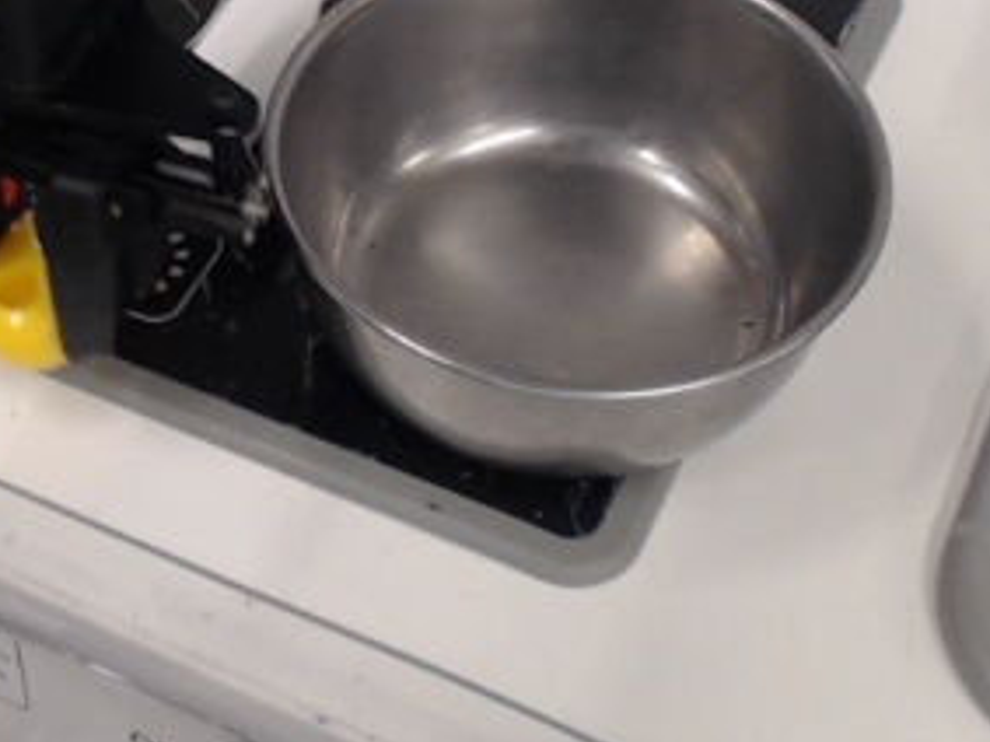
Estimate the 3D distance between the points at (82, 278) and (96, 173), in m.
0.025
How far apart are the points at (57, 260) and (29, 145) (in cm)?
2.2
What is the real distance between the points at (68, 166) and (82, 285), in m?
0.027
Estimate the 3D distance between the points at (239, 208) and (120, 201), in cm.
2.2
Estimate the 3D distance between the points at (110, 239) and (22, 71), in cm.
3.6
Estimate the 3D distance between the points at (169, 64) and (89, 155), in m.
0.022
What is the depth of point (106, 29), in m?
0.389
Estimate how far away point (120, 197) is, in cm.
38.5
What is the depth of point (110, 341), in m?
0.410
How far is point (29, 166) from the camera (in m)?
0.397
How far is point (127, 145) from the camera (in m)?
0.383
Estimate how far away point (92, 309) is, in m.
0.402
